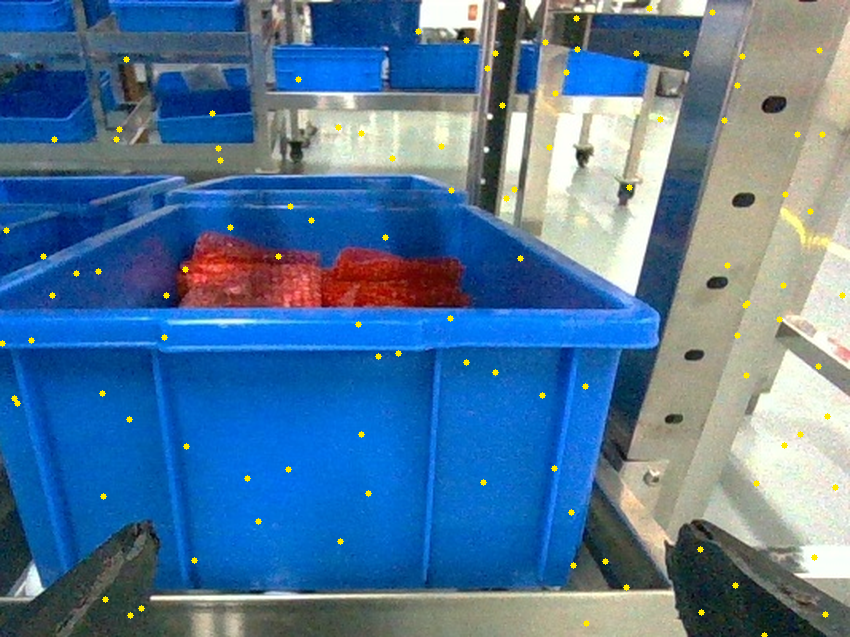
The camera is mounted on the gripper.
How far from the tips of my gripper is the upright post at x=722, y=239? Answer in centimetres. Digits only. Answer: 35.5
